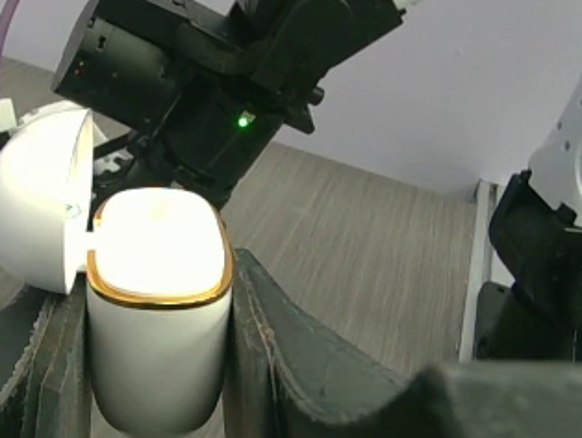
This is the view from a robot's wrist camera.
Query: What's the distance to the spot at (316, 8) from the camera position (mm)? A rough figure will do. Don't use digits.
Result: Three hundred thirty-six millimetres.
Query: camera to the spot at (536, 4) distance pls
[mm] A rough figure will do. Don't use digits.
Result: Seven hundred thirty-eight millimetres.
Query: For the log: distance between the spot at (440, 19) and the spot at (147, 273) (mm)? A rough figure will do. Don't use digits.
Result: Seven hundred eleven millimetres.
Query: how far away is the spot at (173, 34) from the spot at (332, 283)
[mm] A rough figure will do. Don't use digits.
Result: Three hundred thirteen millimetres.
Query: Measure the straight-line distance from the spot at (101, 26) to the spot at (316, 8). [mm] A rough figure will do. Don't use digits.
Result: One hundred two millimetres.
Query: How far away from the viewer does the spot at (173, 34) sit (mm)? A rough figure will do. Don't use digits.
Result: Three hundred forty-seven millimetres.
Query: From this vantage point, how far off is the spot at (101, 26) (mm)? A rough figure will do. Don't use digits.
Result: Three hundred thirty-six millimetres.
